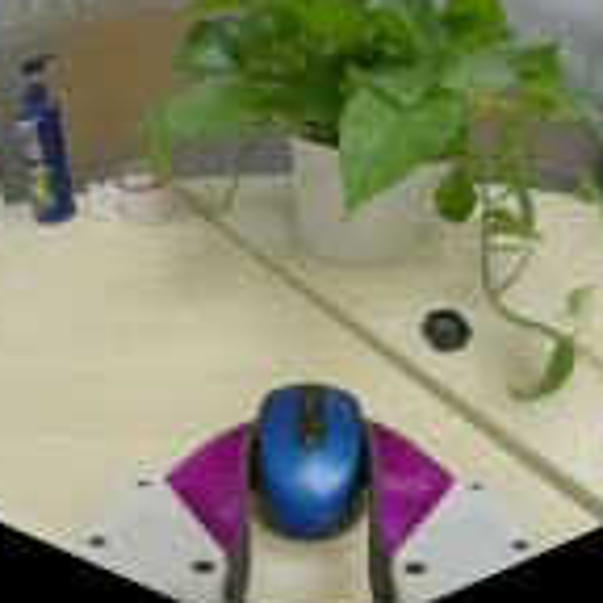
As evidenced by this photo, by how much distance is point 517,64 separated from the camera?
21.6cm

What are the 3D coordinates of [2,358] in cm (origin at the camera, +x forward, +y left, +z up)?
(24.9, 27.8, -5.6)

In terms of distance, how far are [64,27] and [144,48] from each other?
0.168 metres

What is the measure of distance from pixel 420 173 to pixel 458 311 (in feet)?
0.477

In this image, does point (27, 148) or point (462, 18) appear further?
point (27, 148)

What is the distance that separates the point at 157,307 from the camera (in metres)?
0.323

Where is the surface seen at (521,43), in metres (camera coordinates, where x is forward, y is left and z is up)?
(0.208, -0.188, 0.218)

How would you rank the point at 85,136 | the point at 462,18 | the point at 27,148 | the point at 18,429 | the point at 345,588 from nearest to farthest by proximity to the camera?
the point at 345,588
the point at 18,429
the point at 462,18
the point at 27,148
the point at 85,136

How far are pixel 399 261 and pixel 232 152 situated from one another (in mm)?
384

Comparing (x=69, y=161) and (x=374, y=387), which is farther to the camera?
(x=69, y=161)

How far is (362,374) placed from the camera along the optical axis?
0.286m

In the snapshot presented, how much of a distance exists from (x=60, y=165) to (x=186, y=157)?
25.7 centimetres

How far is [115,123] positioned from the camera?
52.4 centimetres

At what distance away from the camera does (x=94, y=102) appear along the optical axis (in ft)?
1.594

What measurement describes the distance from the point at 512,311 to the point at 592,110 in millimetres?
240

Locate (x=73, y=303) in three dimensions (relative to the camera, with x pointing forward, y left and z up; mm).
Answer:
(315, 228, -4)

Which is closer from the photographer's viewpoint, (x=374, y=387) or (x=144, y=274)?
(x=374, y=387)

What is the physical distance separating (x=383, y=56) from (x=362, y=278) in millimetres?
224

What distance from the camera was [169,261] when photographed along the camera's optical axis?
37.7 cm

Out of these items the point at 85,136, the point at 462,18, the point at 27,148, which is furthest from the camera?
the point at 85,136

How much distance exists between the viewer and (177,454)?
0.219 m

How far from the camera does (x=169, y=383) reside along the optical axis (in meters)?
0.263

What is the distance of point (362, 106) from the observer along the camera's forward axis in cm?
18.2
